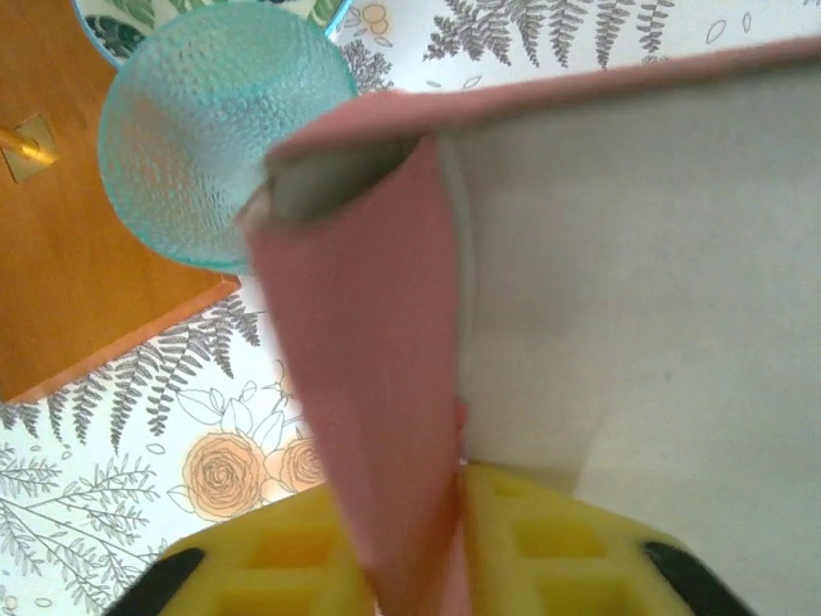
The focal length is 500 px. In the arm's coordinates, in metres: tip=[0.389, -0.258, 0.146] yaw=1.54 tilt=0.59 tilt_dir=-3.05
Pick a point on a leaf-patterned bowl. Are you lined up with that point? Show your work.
Leaf-patterned bowl: pixel (116, 25)
Going straight down, the gripper lands at: (424, 491)
Gap right in the image ≈ -0.131 m
Gap up in the image ≈ 0.166 m
Image right, in the arm's axes = (cos(yaw), sin(yaw)) = (cos(1.54), sin(1.54)) = (0.031, 1.000)
Image up, in the arm's axes = (-sin(yaw), cos(yaw)) = (-1.000, 0.031)
Move = gap right · image right + gap up · image up = -0.131 · (0.031, 1.000) + 0.166 · (-1.000, 0.031) = (-0.170, -0.126) m
Target = tip + move = (0.389, -0.258) + (-0.170, -0.126) = (0.219, -0.384) m
Distance to move = √((-0.170)² + (-0.126)²) = 0.212 m
Lined up (within 0.02 m)? 0.212 ≥ 0.02, so no
